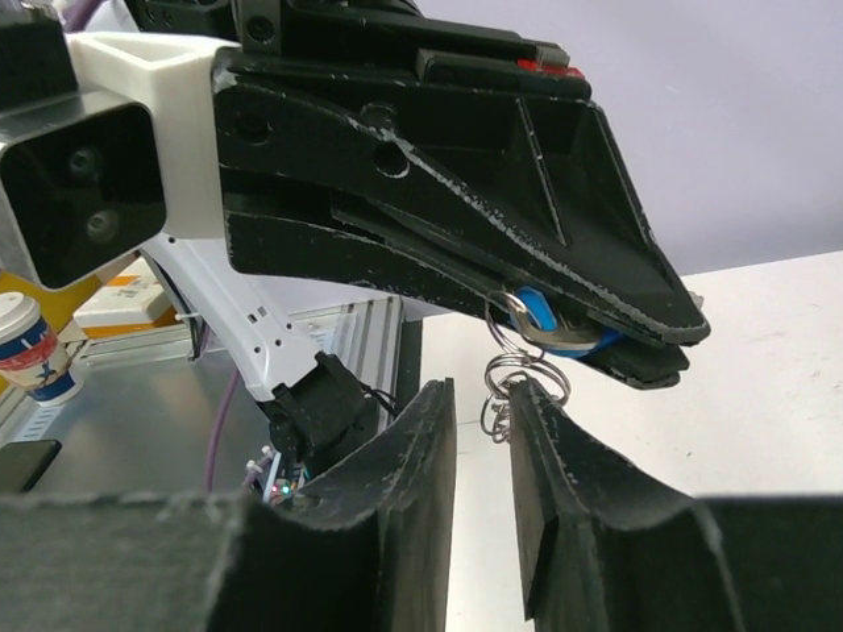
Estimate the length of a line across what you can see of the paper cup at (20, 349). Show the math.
Actual span ~ 8.5 cm
Opposite edges: (1, 374), (44, 320)
Span in pixels = sqrt((44 - 1)**2 + (374 - 320)**2) = 69 px
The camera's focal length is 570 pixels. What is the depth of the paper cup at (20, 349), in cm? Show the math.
Distance = focal length * actual span / span in pixels = 570 * 8.5 / 69 = 70.2 cm
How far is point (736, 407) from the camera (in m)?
0.59
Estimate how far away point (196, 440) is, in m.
0.68
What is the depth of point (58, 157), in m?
0.13
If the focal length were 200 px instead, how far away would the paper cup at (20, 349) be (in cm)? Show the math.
Distance = focal length * actual span / span in pixels = 200 * 8.5 / 69 = 24.6 cm
